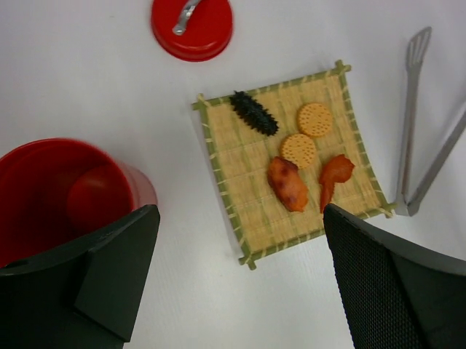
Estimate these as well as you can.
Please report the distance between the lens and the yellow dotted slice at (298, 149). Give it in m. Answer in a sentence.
That's 0.373 m.
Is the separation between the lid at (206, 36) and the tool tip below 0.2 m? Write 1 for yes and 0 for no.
0
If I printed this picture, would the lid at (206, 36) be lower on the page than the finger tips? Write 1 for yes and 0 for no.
0.
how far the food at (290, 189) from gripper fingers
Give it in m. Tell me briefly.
0.218 m from the fingertips.
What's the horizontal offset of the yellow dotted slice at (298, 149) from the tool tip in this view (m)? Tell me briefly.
Something like 0.079 m right.
